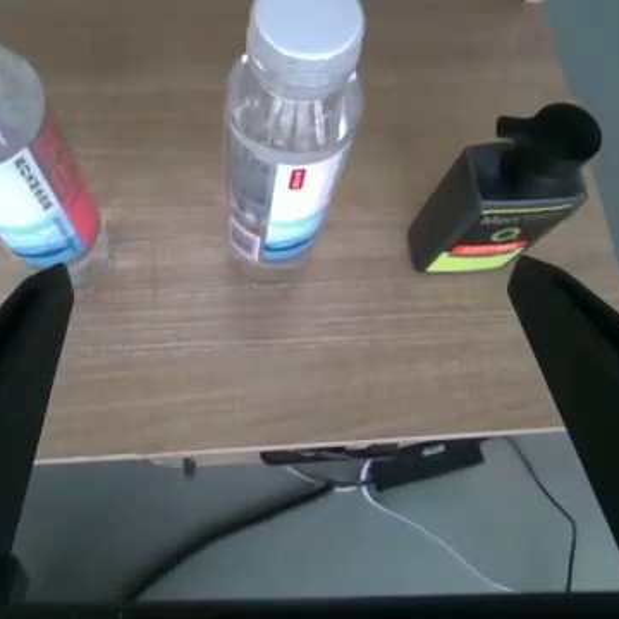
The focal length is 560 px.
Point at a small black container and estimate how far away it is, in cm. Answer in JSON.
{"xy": [496, 196], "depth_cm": 29.2}
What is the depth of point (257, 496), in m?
1.026
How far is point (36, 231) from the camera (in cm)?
28.3
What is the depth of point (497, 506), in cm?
103.3
